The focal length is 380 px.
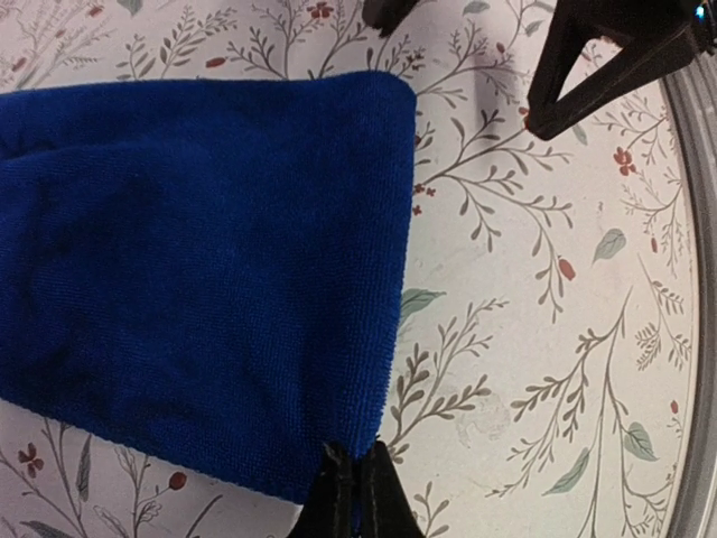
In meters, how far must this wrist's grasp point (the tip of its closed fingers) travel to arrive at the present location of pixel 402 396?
0.040

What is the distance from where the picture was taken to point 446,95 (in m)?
0.164

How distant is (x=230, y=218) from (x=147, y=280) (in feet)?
0.123

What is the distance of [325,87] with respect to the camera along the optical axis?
0.149m

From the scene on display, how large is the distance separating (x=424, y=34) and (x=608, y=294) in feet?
0.521

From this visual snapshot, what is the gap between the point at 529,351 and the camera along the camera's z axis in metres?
0.139

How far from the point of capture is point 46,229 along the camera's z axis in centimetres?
11.7

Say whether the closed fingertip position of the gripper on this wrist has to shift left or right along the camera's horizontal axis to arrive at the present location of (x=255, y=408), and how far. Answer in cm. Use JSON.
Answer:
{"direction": "left", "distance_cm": 3.2}

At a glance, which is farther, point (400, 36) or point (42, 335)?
point (400, 36)

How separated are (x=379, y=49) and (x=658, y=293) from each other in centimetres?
18.9

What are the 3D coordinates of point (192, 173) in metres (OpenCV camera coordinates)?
(-0.060, -0.033, 0.130)

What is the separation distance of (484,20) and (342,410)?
0.216m

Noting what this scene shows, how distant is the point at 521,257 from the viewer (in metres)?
0.149

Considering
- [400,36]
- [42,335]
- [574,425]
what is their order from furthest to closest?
[400,36] → [574,425] → [42,335]

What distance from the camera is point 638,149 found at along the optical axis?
0.583ft

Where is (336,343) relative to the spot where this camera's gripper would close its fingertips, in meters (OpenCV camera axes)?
(-0.006, -0.028, 0.019)

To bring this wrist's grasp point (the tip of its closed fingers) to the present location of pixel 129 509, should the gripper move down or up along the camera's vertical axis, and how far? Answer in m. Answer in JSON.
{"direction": "down", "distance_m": 0.040}

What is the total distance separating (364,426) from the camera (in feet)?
0.311

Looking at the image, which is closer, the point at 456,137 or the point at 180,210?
the point at 180,210

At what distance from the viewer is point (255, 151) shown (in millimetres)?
139

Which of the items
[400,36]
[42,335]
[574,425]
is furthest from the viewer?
[400,36]

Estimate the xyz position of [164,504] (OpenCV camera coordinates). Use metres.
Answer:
(-0.069, 0.088, 0.108)

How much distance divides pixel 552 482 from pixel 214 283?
15.5 cm

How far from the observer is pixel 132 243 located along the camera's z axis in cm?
12.3

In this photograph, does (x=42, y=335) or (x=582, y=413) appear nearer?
(x=42, y=335)

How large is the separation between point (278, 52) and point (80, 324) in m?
0.144

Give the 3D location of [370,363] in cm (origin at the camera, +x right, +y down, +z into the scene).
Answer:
(0.4, 2.8, 10.4)
